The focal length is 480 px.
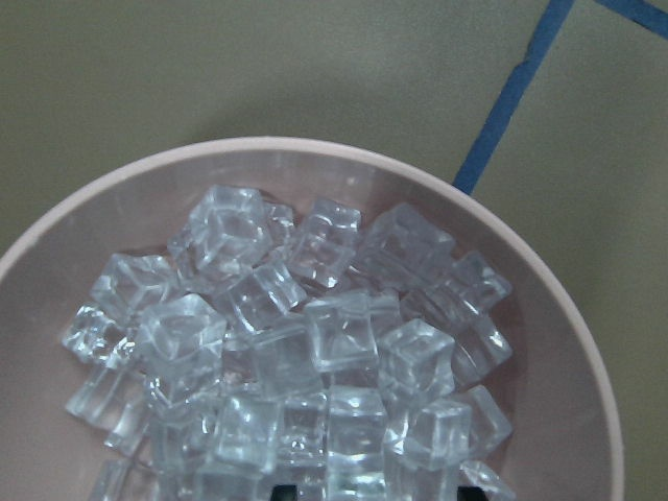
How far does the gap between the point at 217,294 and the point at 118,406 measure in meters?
0.061

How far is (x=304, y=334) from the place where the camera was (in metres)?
0.175

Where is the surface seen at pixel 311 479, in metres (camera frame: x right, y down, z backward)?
(-0.008, 0.081, -0.170)

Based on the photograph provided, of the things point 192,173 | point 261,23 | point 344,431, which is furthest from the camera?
point 261,23

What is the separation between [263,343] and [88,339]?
0.065 m

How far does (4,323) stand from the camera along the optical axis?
0.486 ft

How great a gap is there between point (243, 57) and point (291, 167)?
0.340 ft

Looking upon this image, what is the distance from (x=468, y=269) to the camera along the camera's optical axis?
0.162 metres

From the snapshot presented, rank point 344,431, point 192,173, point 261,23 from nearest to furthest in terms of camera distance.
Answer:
point 192,173
point 344,431
point 261,23

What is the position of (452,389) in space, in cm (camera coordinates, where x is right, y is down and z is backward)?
(4.3, 5.2, -17.9)

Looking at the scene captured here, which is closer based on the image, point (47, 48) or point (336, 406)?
point (336, 406)

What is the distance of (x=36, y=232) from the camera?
13.4 cm

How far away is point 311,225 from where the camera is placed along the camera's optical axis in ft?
0.587

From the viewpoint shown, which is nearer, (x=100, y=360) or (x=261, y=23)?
(x=100, y=360)

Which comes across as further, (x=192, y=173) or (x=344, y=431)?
(x=344, y=431)

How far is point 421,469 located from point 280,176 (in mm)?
114

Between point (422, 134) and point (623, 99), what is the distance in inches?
3.70

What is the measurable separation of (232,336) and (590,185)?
17.6 centimetres

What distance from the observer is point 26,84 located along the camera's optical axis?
0.750 ft

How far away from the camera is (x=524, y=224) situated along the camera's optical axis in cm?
22.9

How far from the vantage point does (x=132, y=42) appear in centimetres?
22.6

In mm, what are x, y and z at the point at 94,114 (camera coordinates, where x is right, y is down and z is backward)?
(-115, -64, -229)

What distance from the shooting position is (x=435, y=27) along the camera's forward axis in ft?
0.729
